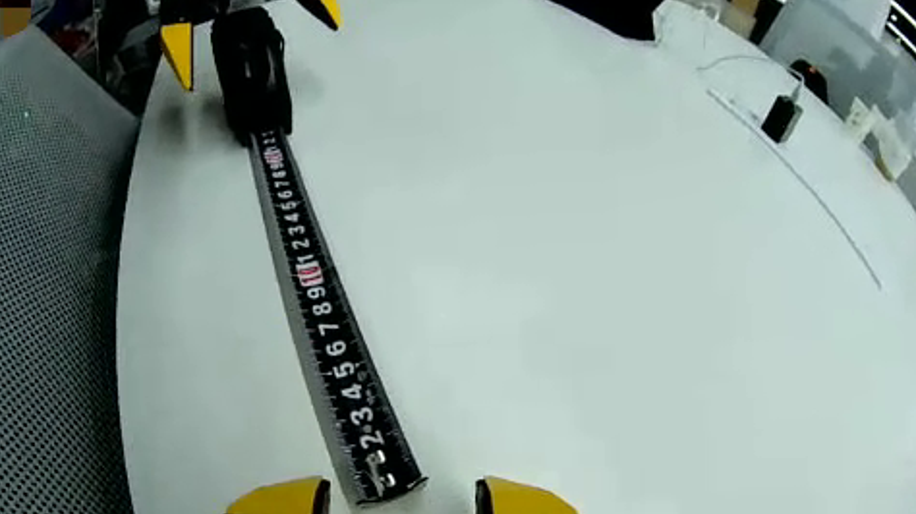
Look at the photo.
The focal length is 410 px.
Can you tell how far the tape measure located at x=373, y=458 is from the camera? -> 5.1 inches
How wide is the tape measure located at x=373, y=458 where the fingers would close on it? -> 1.0 inches
